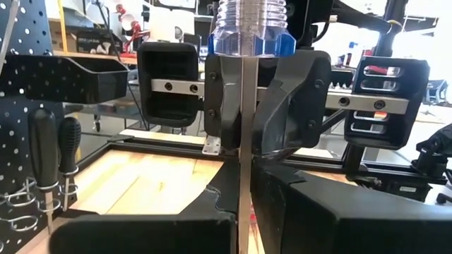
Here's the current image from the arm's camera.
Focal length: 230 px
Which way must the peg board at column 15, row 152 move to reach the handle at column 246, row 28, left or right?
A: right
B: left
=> A: right
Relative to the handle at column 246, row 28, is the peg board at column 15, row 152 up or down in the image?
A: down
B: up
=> A: down
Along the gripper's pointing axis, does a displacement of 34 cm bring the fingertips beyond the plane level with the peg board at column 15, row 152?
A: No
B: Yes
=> B: Yes
